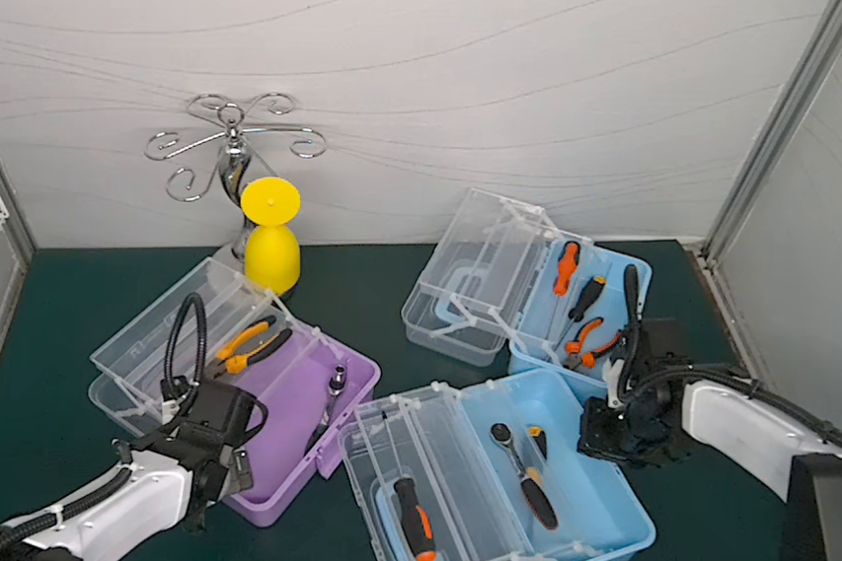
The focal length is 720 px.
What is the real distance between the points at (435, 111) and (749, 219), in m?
0.583
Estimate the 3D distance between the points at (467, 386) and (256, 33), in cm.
55.1
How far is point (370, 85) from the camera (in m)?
1.042
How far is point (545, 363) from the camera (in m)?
1.014
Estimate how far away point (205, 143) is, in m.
0.952
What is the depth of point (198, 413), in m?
0.733
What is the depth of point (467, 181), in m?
1.160
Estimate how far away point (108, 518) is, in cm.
53.1
